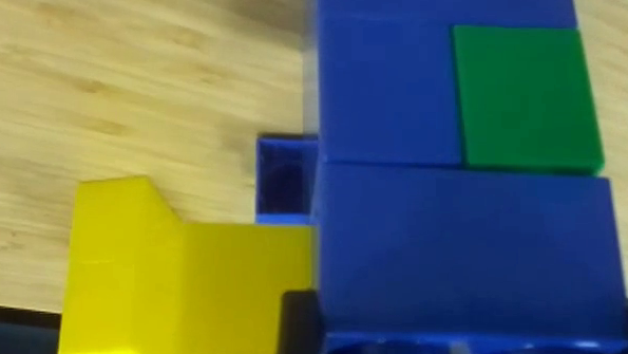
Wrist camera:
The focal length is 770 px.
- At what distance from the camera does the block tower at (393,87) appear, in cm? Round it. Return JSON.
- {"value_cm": 18}
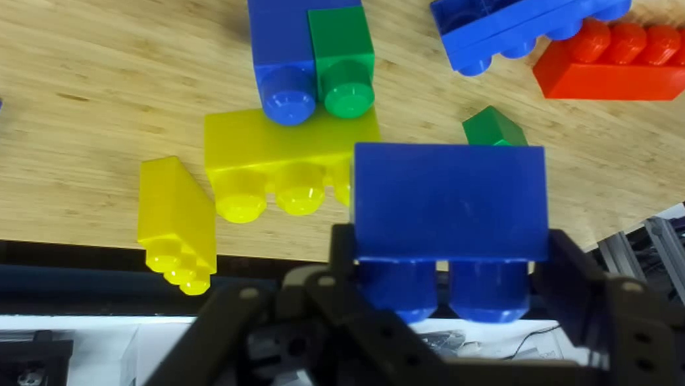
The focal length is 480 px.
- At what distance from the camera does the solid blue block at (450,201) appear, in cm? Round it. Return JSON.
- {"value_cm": 15}
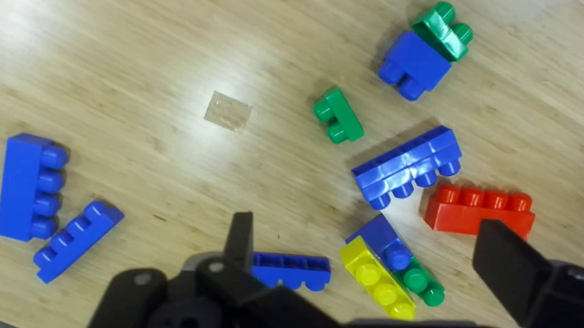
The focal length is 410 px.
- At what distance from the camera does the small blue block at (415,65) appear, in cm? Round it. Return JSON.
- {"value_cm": 47}
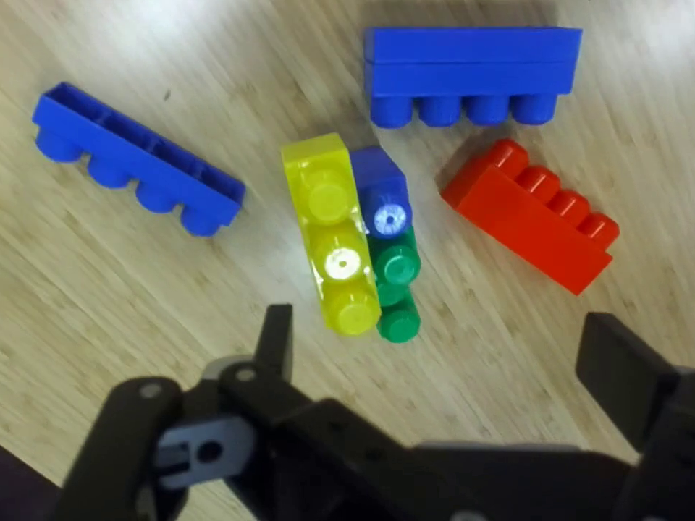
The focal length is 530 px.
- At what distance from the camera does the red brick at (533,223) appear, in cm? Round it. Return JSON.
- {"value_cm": 37}
